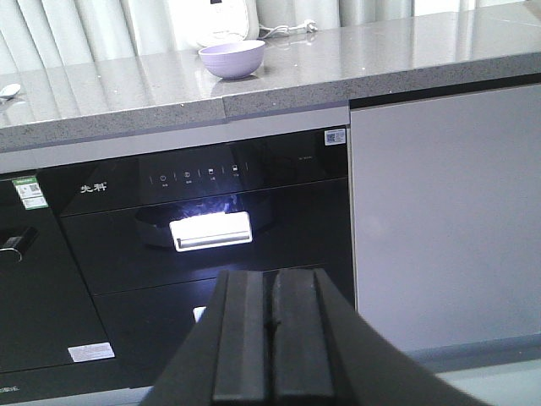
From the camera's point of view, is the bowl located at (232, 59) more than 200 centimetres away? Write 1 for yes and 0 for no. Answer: 0
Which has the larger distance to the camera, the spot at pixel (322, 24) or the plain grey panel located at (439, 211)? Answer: The spot at pixel (322, 24).
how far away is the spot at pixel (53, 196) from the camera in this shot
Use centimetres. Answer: 82.7 centimetres.
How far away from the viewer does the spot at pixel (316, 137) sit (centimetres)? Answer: 80.1 centimetres.
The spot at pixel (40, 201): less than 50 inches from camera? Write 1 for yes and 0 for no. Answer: 1
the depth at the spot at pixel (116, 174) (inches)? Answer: 32.1 inches.
